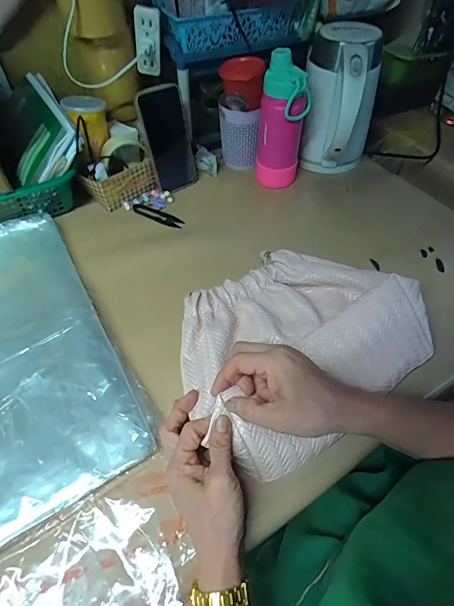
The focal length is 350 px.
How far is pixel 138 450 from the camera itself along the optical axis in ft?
1.193

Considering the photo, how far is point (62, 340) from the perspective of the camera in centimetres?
44.3

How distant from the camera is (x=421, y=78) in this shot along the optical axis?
809mm

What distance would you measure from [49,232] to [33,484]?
1.241ft

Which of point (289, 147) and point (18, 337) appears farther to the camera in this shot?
point (289, 147)

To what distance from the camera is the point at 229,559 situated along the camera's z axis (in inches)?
11.13

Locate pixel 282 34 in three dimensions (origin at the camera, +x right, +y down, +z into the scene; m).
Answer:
(0.102, -0.492, 0.639)

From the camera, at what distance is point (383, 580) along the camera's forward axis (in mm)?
206

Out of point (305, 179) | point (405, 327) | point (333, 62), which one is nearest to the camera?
point (405, 327)

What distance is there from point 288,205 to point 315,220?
5.8 centimetres

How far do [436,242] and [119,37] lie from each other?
625 mm

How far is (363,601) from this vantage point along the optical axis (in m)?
0.191

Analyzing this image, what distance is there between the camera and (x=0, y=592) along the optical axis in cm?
30.2

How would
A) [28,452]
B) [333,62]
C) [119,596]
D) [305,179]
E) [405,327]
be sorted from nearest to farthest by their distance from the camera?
[119,596], [28,452], [405,327], [333,62], [305,179]

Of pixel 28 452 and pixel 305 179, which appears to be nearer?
pixel 28 452

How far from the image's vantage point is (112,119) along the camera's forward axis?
66.0cm

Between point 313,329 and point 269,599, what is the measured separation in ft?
0.900

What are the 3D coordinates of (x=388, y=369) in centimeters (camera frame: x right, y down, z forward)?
(18.2, 7.5, 39.2)

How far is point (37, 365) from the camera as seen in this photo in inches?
16.61

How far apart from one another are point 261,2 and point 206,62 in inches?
5.02

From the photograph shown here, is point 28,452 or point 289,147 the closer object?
point 28,452

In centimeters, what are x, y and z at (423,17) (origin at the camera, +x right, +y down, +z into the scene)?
(45.7, -66.2, 80.8)

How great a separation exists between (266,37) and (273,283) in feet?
1.608
